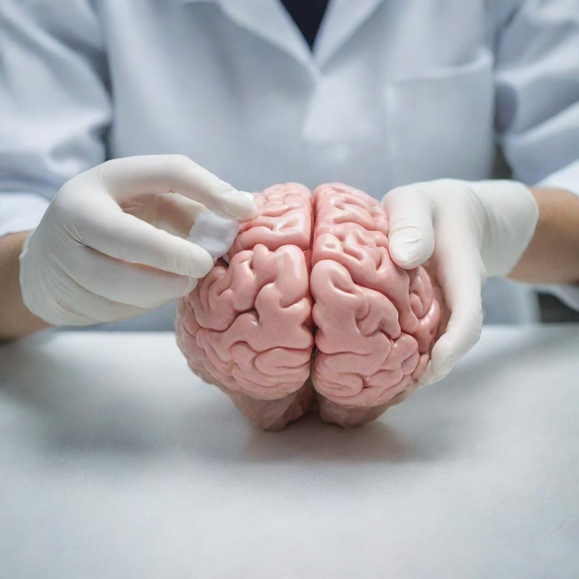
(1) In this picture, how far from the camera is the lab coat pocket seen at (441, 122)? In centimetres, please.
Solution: 72 centimeters.
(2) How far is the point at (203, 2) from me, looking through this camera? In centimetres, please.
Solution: 70 centimeters.
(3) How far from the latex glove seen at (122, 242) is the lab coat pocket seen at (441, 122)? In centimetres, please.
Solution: 33 centimeters.
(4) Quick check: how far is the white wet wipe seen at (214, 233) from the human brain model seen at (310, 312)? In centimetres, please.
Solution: 7 centimeters.
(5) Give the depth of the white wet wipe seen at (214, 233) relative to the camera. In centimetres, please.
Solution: 52 centimeters.
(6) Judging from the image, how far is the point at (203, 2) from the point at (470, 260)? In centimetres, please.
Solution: 30 centimeters.
